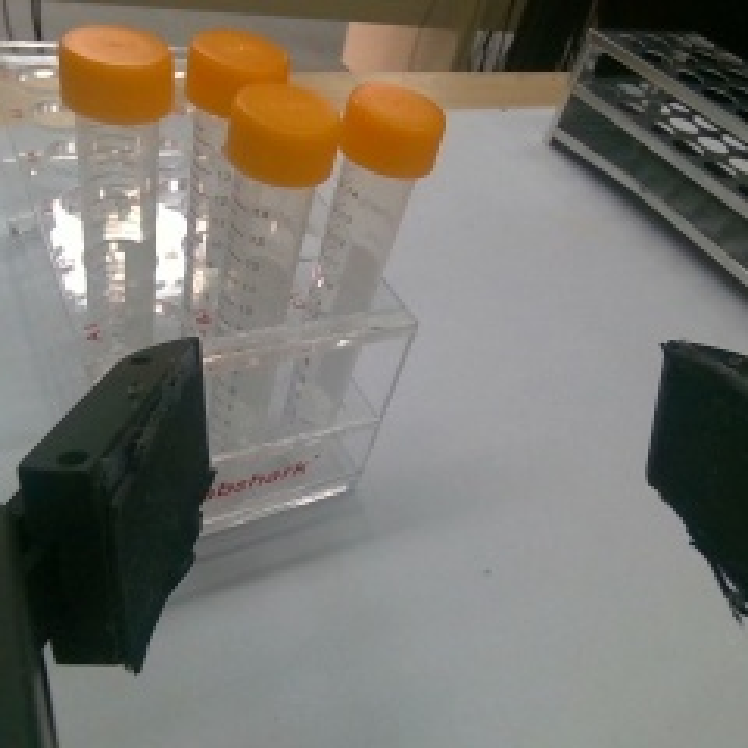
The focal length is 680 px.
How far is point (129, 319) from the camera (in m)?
0.152
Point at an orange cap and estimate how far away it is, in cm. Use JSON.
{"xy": [116, 60], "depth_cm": 12.3}
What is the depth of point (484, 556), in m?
0.209
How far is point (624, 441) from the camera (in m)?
0.260
